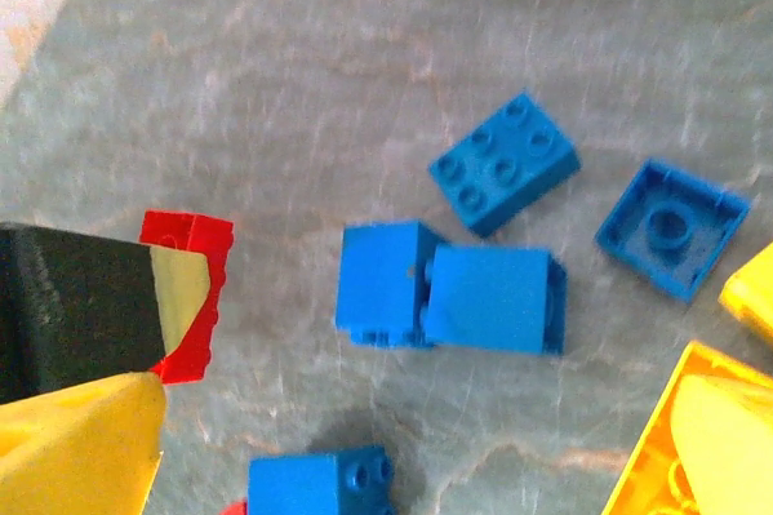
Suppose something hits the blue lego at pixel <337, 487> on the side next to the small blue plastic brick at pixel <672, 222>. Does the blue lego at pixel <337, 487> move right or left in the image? Left.
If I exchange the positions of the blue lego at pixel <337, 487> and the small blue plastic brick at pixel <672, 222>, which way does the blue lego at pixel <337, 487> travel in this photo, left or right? Right.
